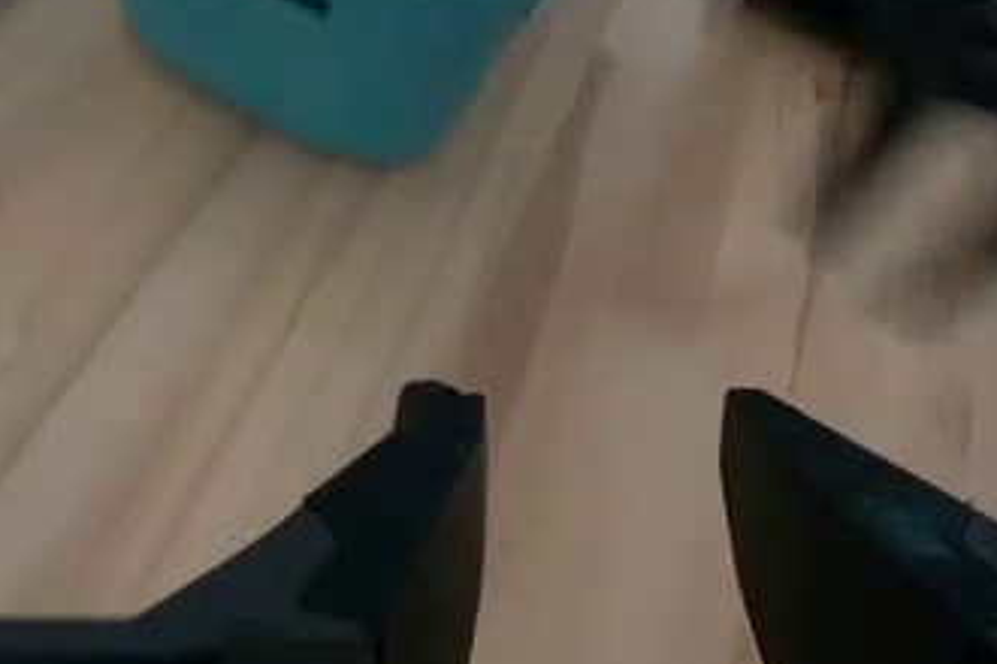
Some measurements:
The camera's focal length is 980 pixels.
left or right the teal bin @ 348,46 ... left
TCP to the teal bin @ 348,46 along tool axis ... 27 cm
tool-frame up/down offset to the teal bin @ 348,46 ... up 1 cm
